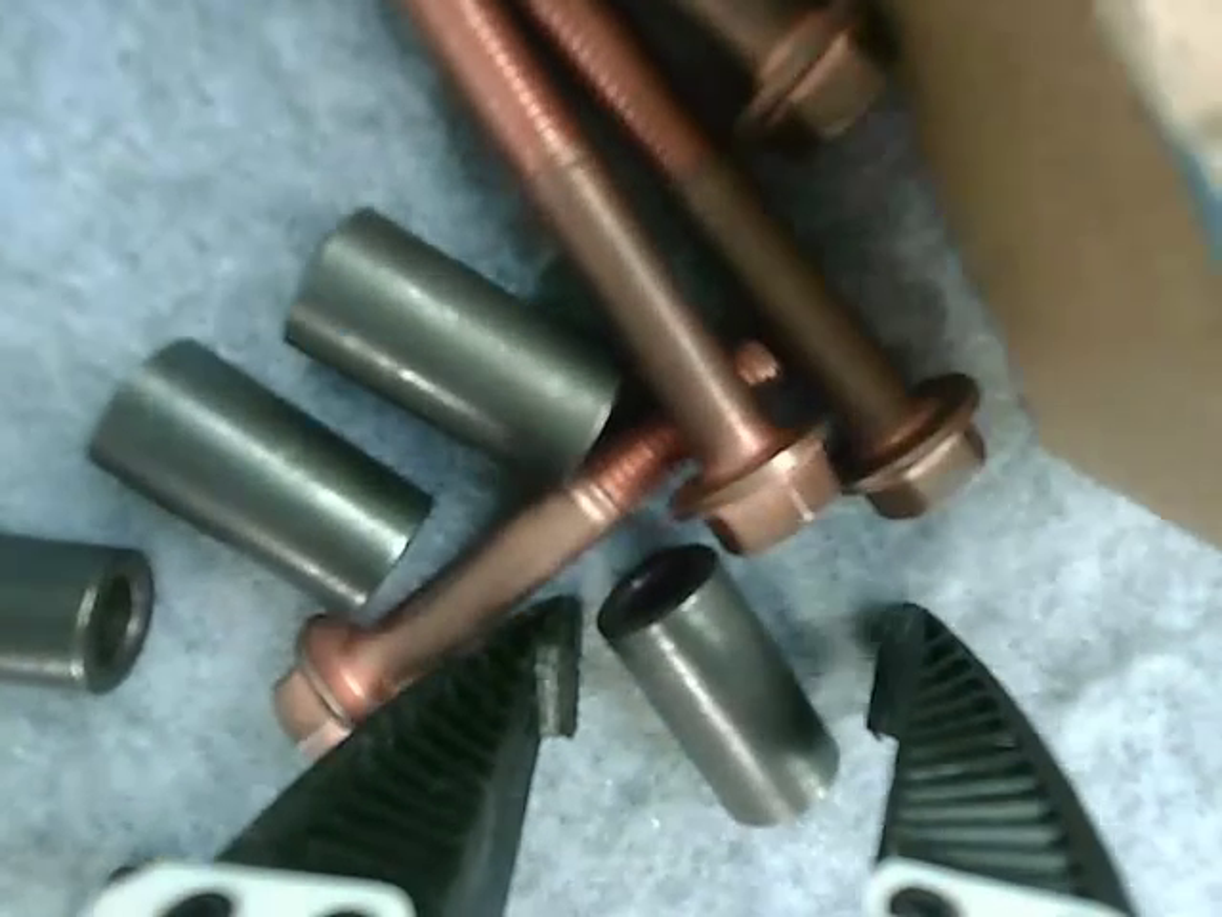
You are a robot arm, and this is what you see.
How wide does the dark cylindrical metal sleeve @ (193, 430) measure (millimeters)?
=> 16 millimeters
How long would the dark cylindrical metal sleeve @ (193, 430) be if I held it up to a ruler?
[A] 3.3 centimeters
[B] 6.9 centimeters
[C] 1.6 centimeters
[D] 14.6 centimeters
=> A
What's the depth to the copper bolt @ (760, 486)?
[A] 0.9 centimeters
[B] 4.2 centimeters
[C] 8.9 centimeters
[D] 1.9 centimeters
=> C
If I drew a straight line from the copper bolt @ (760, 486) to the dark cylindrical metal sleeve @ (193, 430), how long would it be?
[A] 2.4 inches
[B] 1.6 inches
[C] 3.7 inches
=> A
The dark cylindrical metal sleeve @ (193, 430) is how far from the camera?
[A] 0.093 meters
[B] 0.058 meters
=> A
